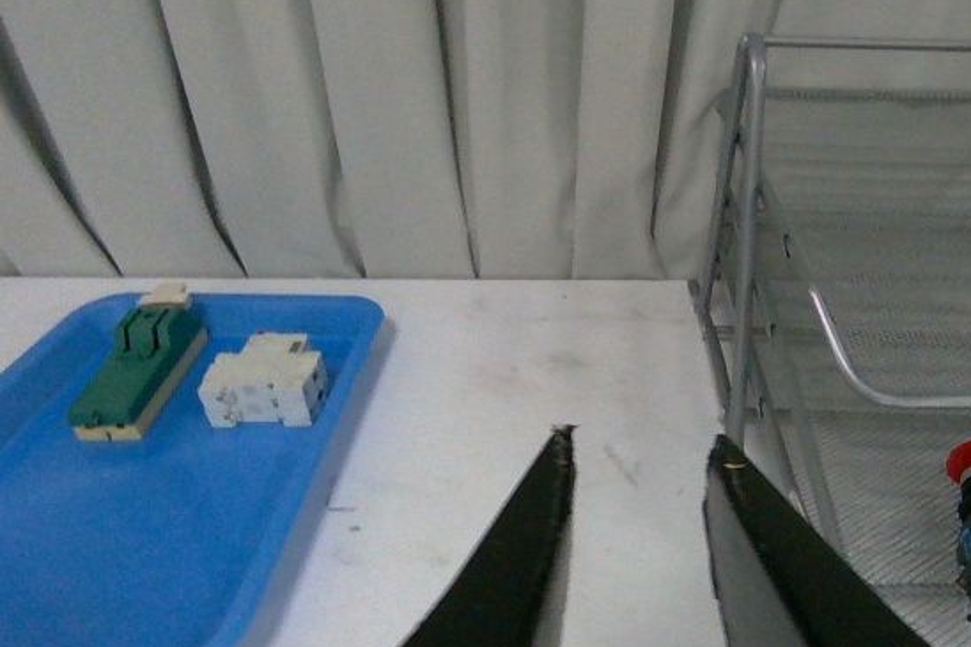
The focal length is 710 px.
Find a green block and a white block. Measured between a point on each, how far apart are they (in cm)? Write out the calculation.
Green block: at (135, 373), depth ~ 51.3 cm
White block: at (259, 381), depth ~ 49.4 cm
Gap in the image plane ~ 10.0 cm
Depth gap = 51.3 - 49.4 = 1.9 cm
Distance = sqrt(gap in the image plane**2 + depth gap**2) = sqrt(10.0**2 + 1.9**2) = 10.2 cm
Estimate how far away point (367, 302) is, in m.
0.590
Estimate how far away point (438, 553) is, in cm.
42.3
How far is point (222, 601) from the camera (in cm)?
39.2
